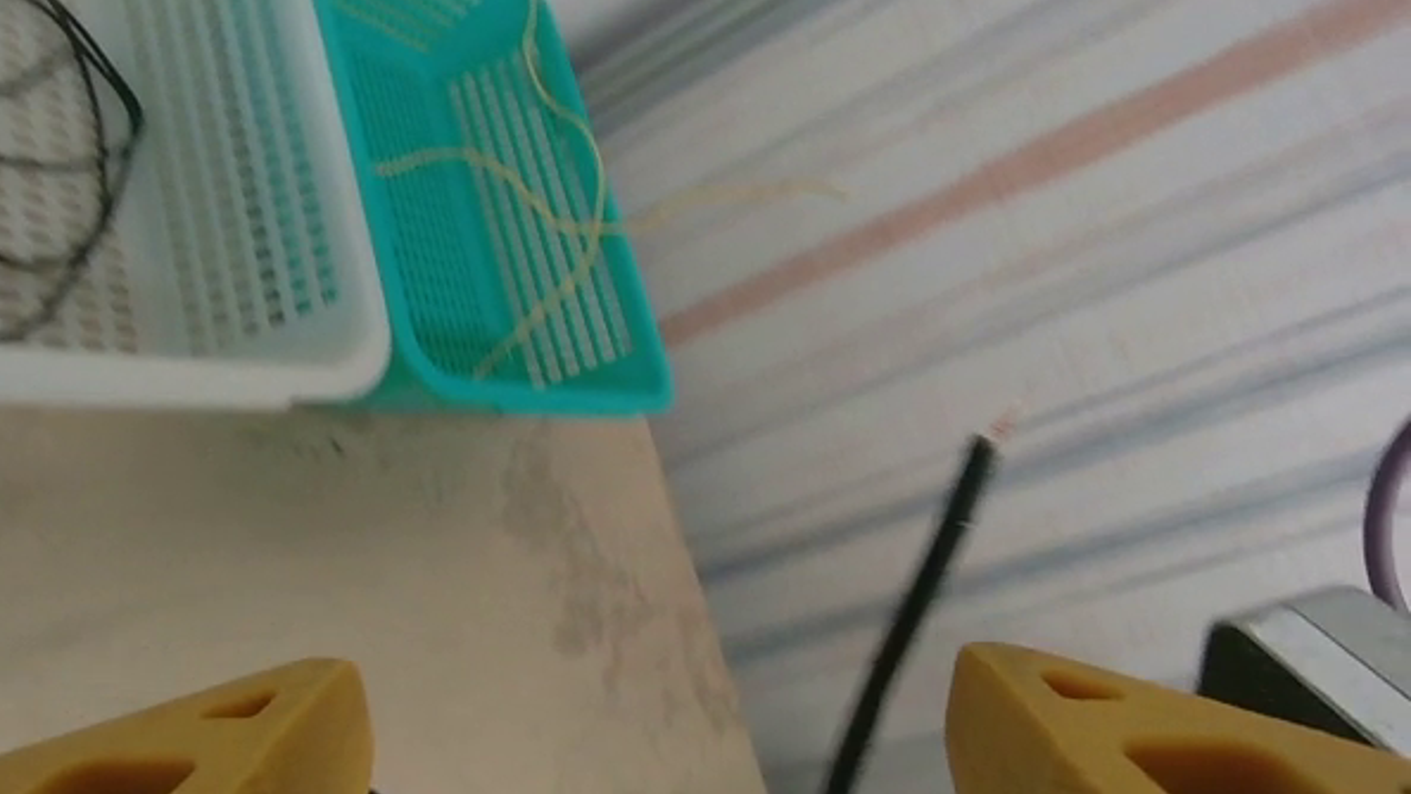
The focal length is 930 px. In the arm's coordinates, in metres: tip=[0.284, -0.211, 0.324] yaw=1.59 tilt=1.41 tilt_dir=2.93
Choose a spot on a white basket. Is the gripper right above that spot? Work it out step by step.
White basket: at (231, 291)
Spot straight below the gripper: below the picture
Offset right in the picture ≈ 0.034 m
Offset up in the picture ≈ 0.277 m
Picture right, in the arm's axes = (cos(yaw), sin(yaw)) = (cos(1.59), sin(1.59)) = (-0.019, 1.000)
Picture up, in the arm's axes = (-sin(yaw), cos(yaw)) = (-1.000, -0.019)
Move = offset right × picture right + offset up × picture up = 0.034 × (-0.019, 1.000) + 0.277 × (-1.000, -0.019) = (-0.278, 0.029) m
Goal = tip + move = (0.284, -0.211) + (-0.278, 0.029) = (0.006, -0.182) m
Distance to move = √((-0.278)² + 0.029²) = 0.280 m
Lined up (within 0.02 m)? 0.280 ≥ 0.02, so no
